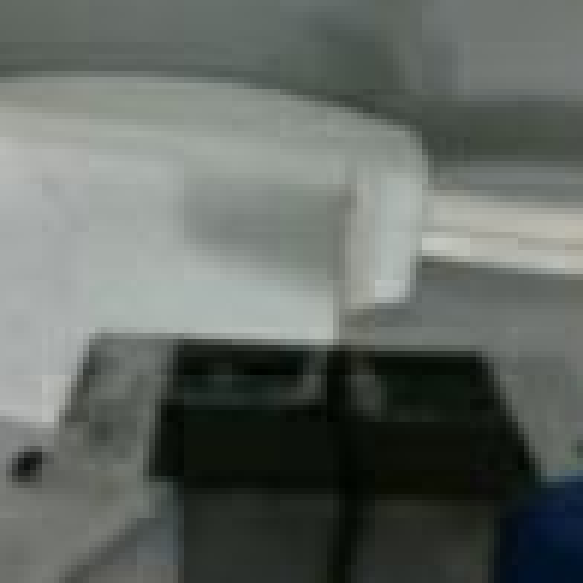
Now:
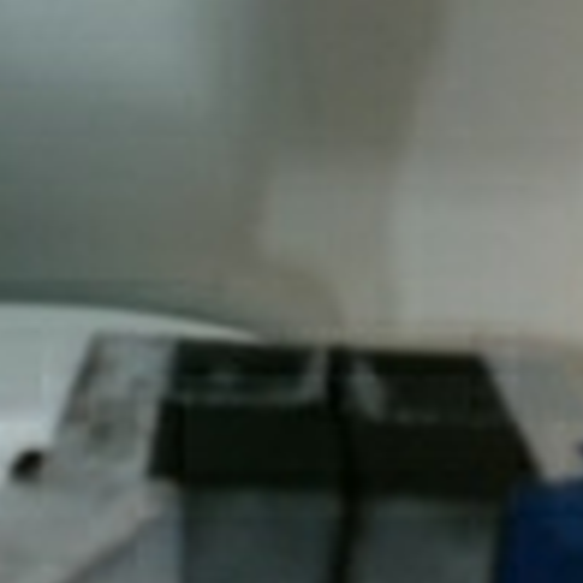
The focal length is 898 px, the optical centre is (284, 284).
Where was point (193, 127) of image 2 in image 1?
out of view
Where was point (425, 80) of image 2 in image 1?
out of view
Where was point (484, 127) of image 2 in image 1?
out of view
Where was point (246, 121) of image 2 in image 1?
out of view
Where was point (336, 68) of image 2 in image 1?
out of view
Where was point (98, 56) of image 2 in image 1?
out of view
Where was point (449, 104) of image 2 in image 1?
out of view
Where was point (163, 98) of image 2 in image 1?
out of view
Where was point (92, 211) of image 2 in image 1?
out of view
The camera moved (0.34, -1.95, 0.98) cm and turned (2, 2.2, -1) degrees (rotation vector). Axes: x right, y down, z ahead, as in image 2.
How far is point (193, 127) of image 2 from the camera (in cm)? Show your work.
Same point in image 1: out of view, so can't triangulate
Estimated depth ≈ 7.4 cm
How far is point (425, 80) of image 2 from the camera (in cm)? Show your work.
Same point in image 1: out of view, so can't triangulate
Estimated depth ≈ 7.2 cm
